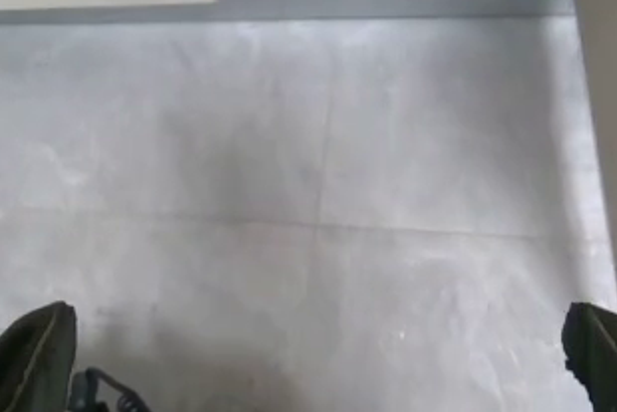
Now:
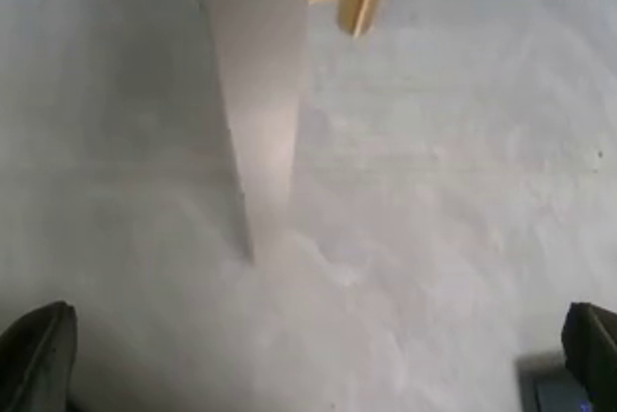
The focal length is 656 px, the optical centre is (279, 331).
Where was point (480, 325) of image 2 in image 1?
out of view
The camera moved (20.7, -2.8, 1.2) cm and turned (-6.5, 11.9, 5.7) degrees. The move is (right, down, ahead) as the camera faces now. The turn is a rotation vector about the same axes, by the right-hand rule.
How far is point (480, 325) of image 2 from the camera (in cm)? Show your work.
Same point in image 1: out of view, so can't triangulate
Depth ≈ 76.0 cm
